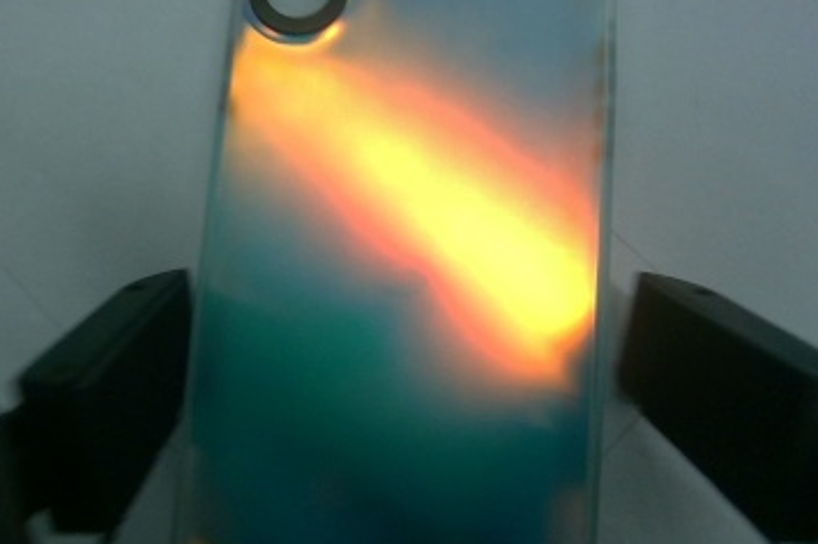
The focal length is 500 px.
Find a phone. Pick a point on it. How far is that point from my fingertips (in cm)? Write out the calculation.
Where the fingertips would meet: pixel (400, 300), depth ~ 11.2 cm
Phone: pixel (404, 282), depth ~ 8.9 cm
Forward = object depth - fingertip depth = 8.9 - 11.2 = -2.3 cm
Right of the fingertips ~ -0.1 cm
Down from the fingertips ~ -0.5 cm
Distance = sqrt(forward**2 + right**2 + down**2) = sqrt((-2.3)**2 + (-0.1)**2 + (-0.5)**2) = 2.4 cm
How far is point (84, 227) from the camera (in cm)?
10.4
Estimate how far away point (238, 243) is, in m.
0.090
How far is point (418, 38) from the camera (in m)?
0.106
